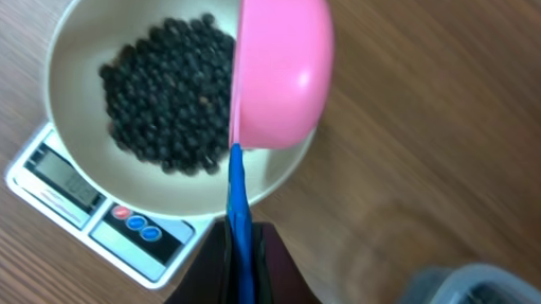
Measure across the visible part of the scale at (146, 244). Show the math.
Real size ≈ 15.6 cm
Opposite edges: (22, 149), (185, 258)
Size in pixels = √((185 - 22)² + (258 - 149)²) = 196 px
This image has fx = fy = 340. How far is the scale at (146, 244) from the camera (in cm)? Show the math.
Depth = focal length × real size / size in pixels = 340 × 15.6 / 196 = 27.1 cm
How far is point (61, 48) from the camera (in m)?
0.205
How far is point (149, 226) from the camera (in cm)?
27.5
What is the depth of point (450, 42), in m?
0.363
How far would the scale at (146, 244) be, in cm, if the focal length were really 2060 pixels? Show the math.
Depth = focal length × real size / size in pixels = 2060 × 15.6 / 196 = 164.0 cm
